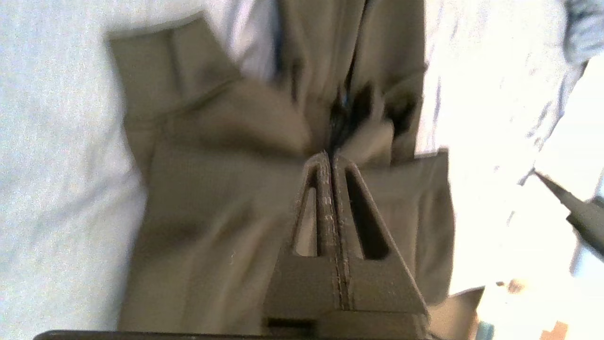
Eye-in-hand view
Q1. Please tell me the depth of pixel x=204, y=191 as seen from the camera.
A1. Approximately 24.9 cm.

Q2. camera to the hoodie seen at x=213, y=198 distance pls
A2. 25.2 cm or so.

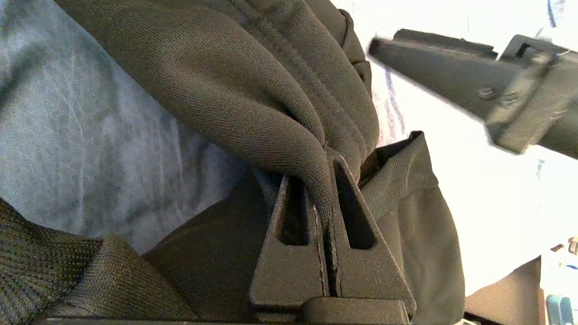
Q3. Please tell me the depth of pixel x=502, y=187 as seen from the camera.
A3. Approximately 59.1 cm.

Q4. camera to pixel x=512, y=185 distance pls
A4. 61.2 cm or so.

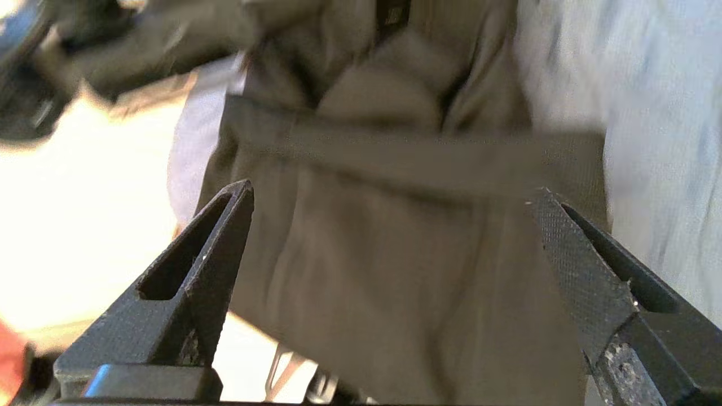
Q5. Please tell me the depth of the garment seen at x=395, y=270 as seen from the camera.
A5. Approximately 28.8 cm.

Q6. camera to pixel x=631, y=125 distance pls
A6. 27.3 cm or so.

